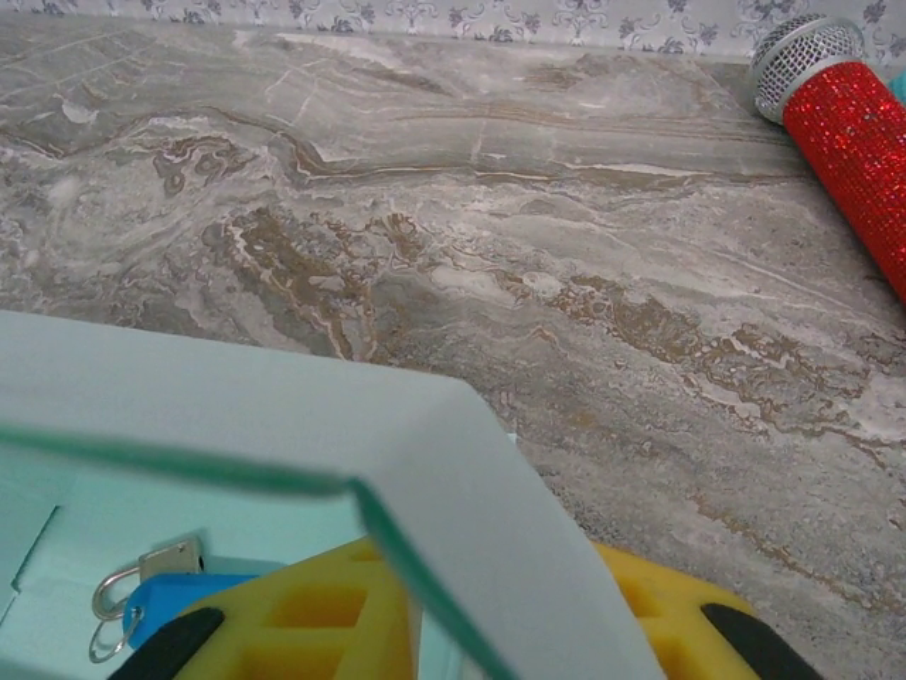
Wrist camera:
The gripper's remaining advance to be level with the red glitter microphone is 21.2 centimetres.
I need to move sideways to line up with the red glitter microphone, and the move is 16.7 centimetres right.
